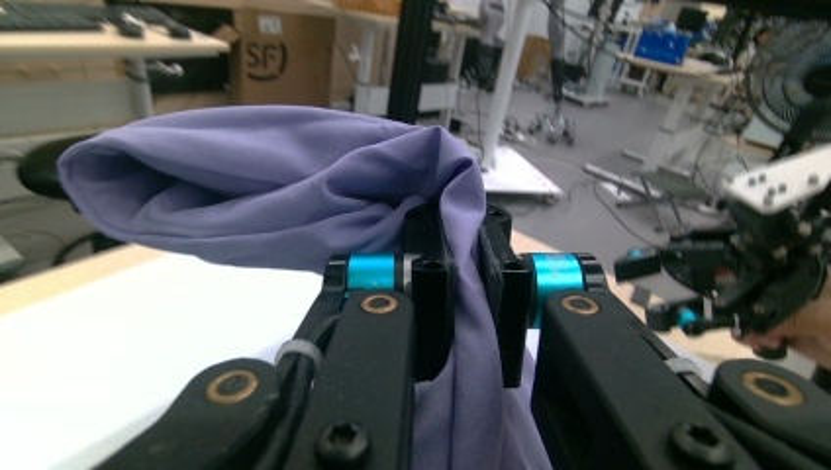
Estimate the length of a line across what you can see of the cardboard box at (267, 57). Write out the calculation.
True span ≈ 55.0 cm
Opposite edges: (231, 55), (331, 61)
Span in the image = √((331 - 231)² + (61 - 55)²) = 100 px
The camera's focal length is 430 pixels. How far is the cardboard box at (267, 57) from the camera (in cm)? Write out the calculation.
Depth = focal length · true span / span in the image = 430 · 55.0 / 100 = 236.5 cm
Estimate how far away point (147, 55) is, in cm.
120.7
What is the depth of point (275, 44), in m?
2.325
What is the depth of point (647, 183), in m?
2.449
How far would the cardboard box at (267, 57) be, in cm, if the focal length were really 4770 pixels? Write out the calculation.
Depth = focal length · true span / span in the image = 4770 · 55.0 / 100 = 2623.5 cm
